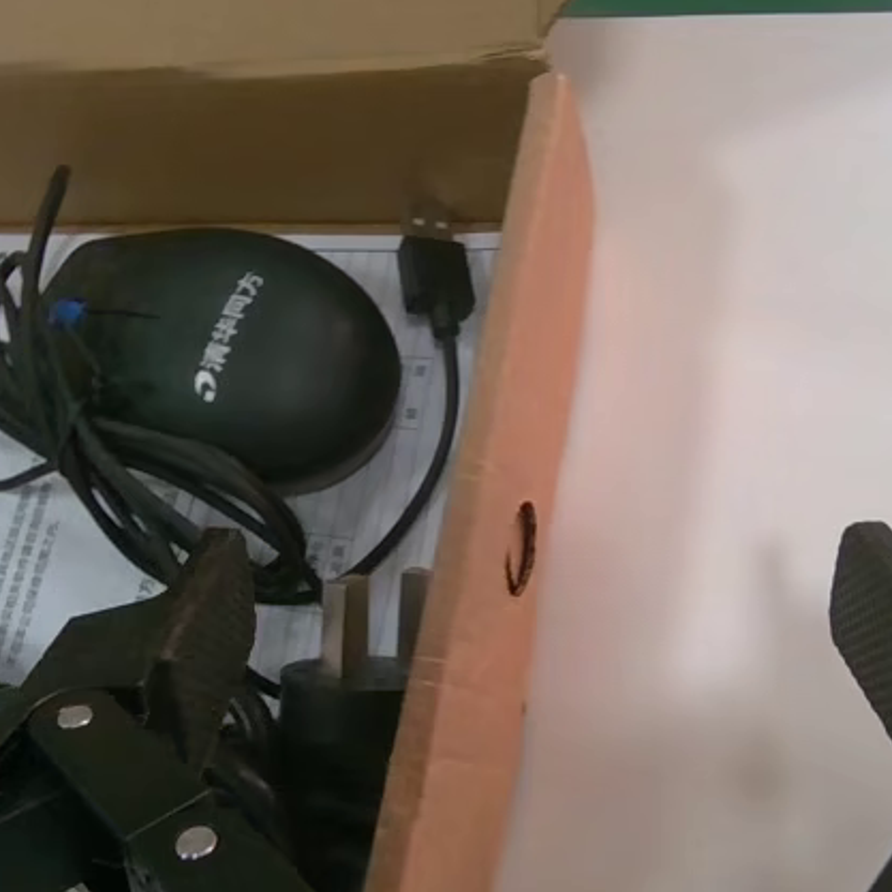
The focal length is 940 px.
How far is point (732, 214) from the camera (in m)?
0.211
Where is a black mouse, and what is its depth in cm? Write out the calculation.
Position in the image: (236, 341)
Endpoints: (184, 436), (268, 235)
Span in pixels = √((268 − 184)² + (436 − 235)²) = 218 px
Physical span ≈ 4.9 cm
Depth = focal length × physical span ÷ span in pixels = 940 × 4.9 ÷ 218 = 21.1 cm
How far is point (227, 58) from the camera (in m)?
0.196
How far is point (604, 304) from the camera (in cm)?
21.4
